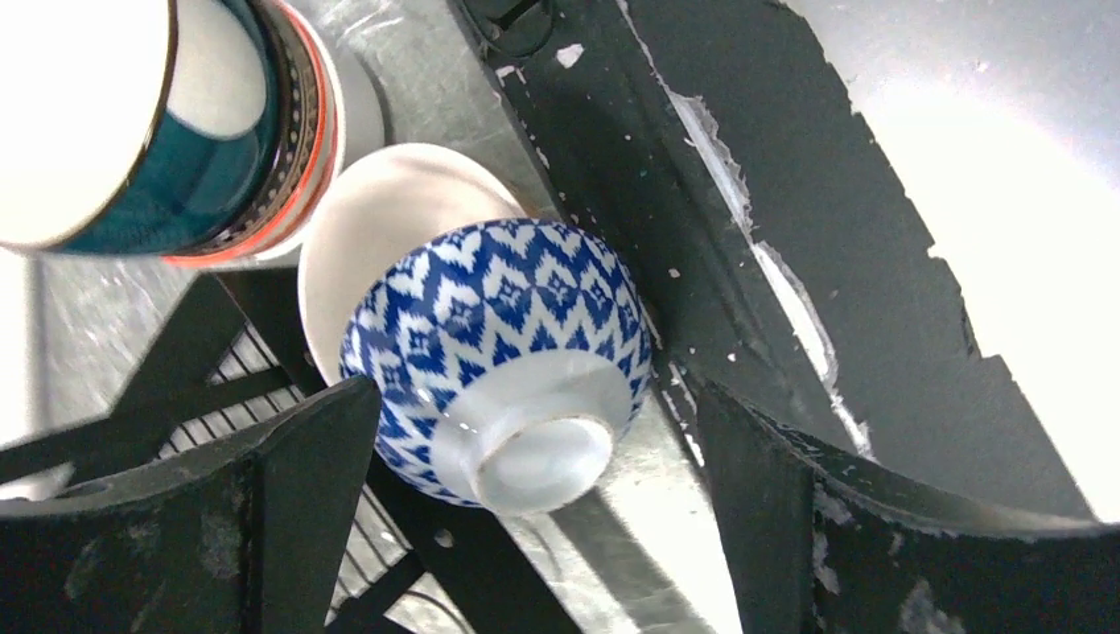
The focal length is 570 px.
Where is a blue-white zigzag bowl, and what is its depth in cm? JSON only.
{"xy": [495, 337], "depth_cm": 16.6}
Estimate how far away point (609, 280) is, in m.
0.191
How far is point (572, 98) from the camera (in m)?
0.241
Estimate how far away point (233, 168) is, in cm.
18.5
